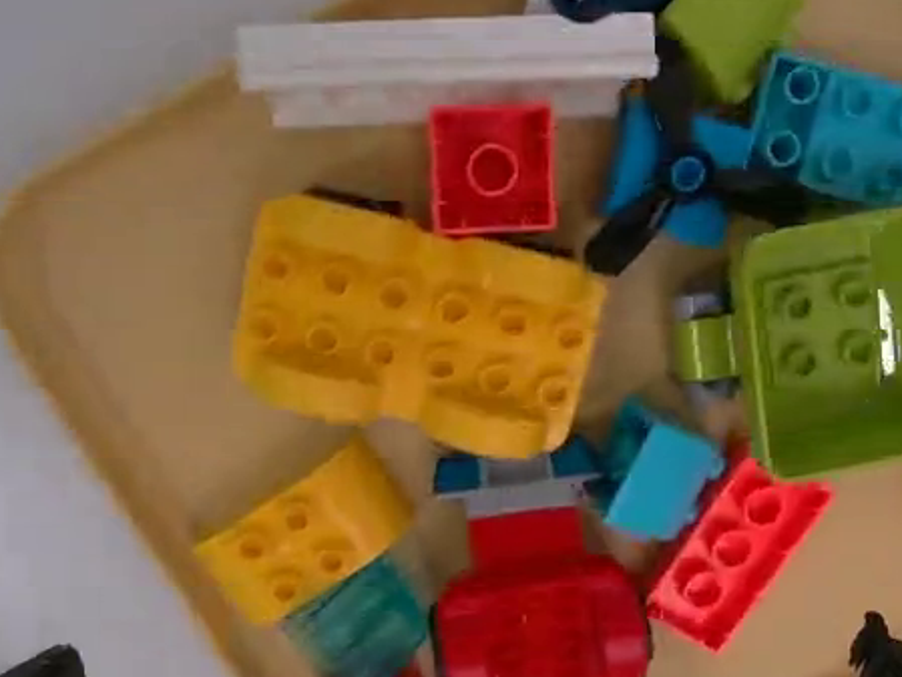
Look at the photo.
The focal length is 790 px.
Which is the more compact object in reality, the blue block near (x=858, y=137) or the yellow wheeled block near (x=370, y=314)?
blue block
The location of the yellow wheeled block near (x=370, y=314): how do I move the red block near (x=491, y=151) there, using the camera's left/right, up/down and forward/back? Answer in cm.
left: 3.2, down: 4.2, forward: 0.7
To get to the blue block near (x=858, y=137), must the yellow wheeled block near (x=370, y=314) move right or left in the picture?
right
